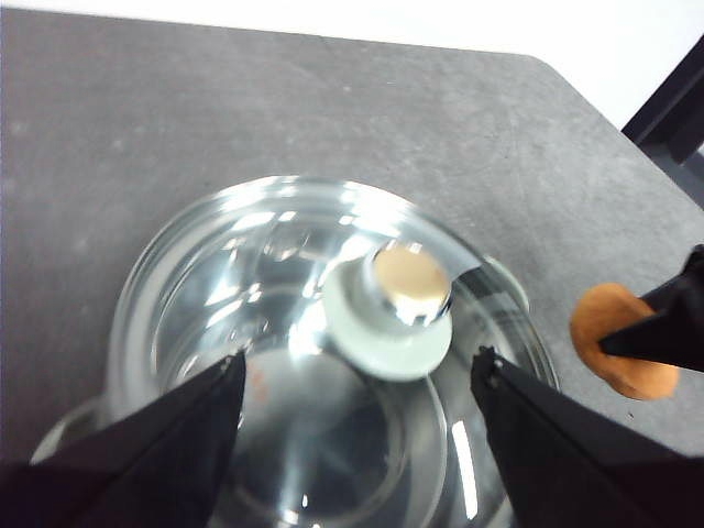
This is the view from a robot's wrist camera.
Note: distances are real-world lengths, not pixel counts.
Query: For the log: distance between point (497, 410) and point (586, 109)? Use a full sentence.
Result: The segment joining point (497, 410) and point (586, 109) has a length of 101.2 cm.
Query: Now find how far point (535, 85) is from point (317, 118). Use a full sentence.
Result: The 3D distance between point (317, 118) and point (535, 85) comes to 53.6 cm.
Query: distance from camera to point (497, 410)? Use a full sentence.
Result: The distance from the camera to point (497, 410) comes out to 11.4 cm.
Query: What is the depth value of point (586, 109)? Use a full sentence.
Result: Measured from the camera, point (586, 109) is 97.7 cm away.
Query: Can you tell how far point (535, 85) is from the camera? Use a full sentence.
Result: Seen from the camera, point (535, 85) lies at a depth of 96.2 cm.
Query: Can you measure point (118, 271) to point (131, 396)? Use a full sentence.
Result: Point (118, 271) and point (131, 396) sit about 21.7 cm from each other.
